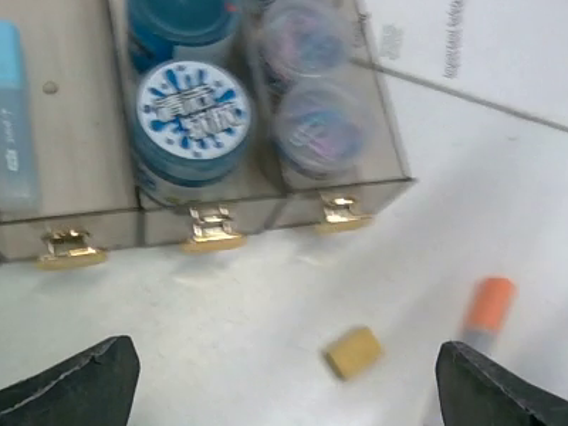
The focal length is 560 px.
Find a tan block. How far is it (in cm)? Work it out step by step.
Location: (354, 352)
Opposite edges: (329, 369), (376, 336)
Size in the image = sqrt((376 - 329)**2 + (369 - 336)**2) = 57 px
Physical size ~ 3.8 cm
Distance from the camera = focal length * physical size / size in the image = 560 * 3.8 / 57 = 37.3 cm
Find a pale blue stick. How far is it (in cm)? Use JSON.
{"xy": [4, 105], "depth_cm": 33.1}
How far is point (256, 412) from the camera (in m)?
0.352
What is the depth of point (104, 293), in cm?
34.3
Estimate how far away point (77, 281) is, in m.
0.340
